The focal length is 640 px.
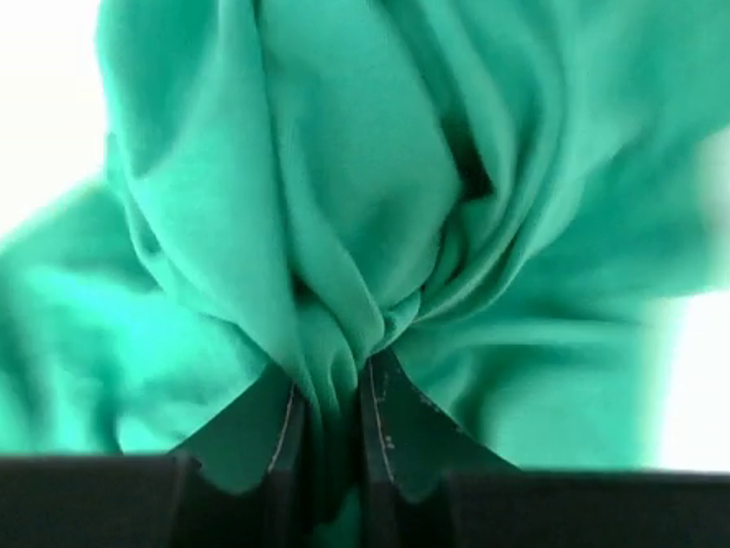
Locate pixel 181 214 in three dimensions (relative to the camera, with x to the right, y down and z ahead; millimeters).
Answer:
(-42, -14, 145)

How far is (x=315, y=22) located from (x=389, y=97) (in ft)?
0.09

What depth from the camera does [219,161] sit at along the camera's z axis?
5.79 inches

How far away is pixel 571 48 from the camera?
0.18 m

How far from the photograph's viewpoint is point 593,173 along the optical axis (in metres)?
0.19

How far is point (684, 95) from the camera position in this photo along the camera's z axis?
0.20m

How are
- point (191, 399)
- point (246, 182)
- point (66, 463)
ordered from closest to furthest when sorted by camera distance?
1. point (66, 463)
2. point (246, 182)
3. point (191, 399)

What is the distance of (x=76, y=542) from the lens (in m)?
0.03

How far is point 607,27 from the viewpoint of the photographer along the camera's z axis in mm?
187

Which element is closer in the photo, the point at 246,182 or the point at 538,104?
the point at 246,182

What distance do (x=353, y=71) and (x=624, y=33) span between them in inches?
3.29

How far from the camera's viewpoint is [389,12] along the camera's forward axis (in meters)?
0.17

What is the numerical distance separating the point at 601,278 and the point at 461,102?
2.60 inches

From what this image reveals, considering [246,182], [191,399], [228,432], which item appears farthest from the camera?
[191,399]

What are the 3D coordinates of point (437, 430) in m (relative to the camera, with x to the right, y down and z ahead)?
(0.010, 0.021, 0.087)

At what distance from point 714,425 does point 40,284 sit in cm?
23.5

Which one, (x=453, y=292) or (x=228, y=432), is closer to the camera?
(x=228, y=432)

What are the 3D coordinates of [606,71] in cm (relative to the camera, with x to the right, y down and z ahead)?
(7.0, -5.9, 18.8)

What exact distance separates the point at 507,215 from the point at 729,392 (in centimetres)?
11.8

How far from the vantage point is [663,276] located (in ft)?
0.65

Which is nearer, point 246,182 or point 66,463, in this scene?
point 66,463

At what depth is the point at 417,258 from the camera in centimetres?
15.5

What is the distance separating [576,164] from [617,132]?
0.02 metres
